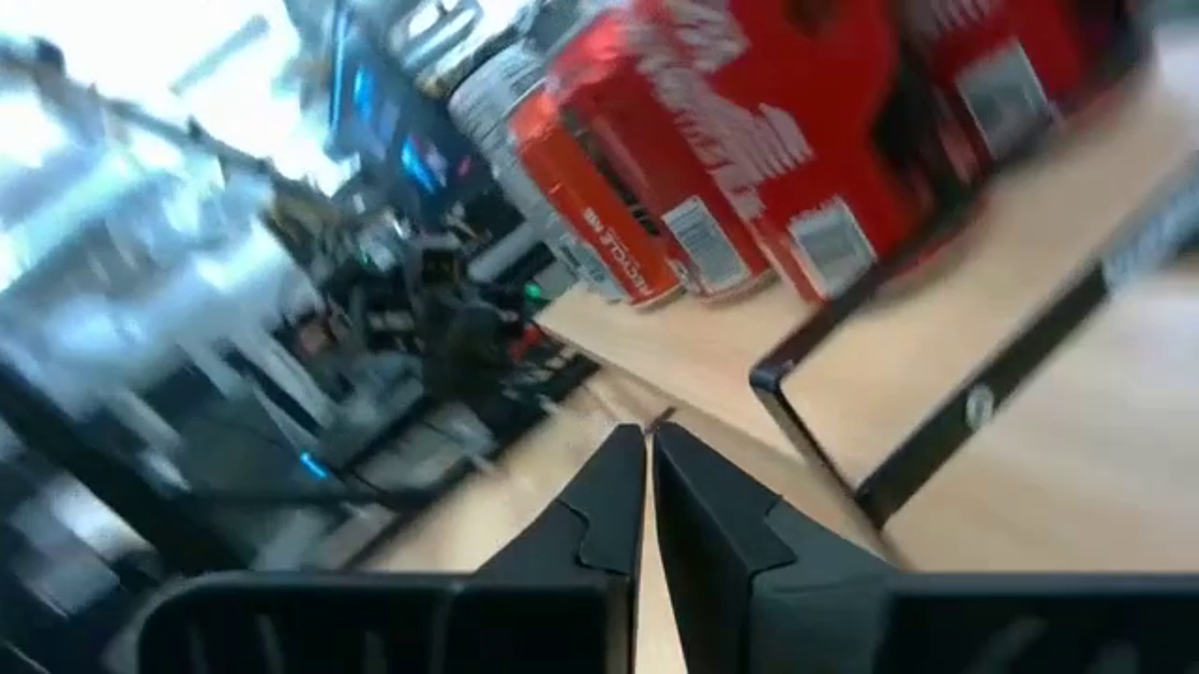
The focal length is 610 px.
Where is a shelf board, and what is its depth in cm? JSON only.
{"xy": [1068, 199], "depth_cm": 16.6}
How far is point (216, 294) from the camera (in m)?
3.097
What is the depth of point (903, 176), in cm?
16.9
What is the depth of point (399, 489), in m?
0.751
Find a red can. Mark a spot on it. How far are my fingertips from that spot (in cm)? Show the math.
Where the fingertips would meet: pixel (656, 444), depth ≈ 10.9 cm
Red can: pixel (619, 246), depth ≈ 30.3 cm
Ahead = object depth - fingertip depth = 30.3 - 10.9 = 19.4 cm
Right of the fingertips ≈ 0.0 cm
Down from the fingertips ≈ -6.5 cm
Distance = √(ahead² + right² + down²) = √(19.4² + 0.0² + (-6.5)²) = 20.5 cm
